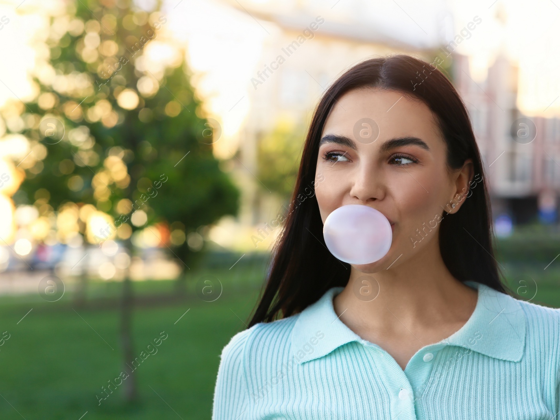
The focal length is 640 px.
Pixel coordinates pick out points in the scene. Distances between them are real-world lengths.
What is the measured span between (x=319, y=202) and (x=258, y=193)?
3050 centimetres

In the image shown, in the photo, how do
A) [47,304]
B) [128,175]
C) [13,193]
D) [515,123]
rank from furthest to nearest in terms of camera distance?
[515,123] > [47,304] > [13,193] > [128,175]

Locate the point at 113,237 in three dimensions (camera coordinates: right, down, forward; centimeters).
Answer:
(-217, 36, 830)

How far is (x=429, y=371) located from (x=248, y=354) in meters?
0.58

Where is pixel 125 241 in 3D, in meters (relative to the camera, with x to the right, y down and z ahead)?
(-1.74, 0.36, 7.19)

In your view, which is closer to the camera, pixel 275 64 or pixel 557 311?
pixel 557 311

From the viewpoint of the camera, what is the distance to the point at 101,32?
21.7 ft

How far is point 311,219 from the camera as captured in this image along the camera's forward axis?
7.28 ft

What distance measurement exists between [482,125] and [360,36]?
7.93 m

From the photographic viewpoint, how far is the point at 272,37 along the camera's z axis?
3024cm

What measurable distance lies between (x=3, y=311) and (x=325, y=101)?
1249cm

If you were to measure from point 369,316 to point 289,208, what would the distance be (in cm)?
47

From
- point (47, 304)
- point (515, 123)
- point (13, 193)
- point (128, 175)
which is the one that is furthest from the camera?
point (515, 123)

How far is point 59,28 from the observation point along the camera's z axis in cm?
684

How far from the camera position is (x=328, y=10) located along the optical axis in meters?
32.7

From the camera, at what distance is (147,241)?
1163 inches

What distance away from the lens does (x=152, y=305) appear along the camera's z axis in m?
13.3

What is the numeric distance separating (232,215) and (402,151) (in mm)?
11228

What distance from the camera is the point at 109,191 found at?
22.5ft

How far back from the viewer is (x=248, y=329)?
7.16 feet

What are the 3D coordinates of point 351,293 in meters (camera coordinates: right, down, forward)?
(0.24, 0.28, 2.15)

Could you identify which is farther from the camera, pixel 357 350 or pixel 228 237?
pixel 228 237

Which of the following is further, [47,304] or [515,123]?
[515,123]
